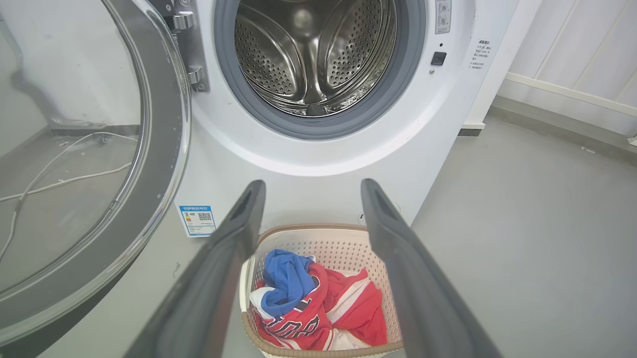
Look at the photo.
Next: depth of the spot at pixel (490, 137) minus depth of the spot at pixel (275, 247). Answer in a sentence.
The range offset of the spot at pixel (490, 137) beyond the spot at pixel (275, 247) is 74.3 cm.
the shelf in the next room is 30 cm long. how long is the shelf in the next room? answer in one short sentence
the shelf in the next room is 30 cm long.
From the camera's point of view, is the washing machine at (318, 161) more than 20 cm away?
yes
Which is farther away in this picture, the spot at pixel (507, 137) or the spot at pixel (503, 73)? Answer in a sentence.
As for the spot at pixel (507, 137) and the spot at pixel (503, 73), the farther away is the spot at pixel (507, 137).
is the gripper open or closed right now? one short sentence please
the gripper is open.
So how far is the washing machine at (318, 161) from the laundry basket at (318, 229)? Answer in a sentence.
The distance from the washing machine at (318, 161) to the laundry basket at (318, 229) is 15.1 cm.
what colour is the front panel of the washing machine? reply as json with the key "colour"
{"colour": "white"}
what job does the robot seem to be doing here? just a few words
doing the laundry
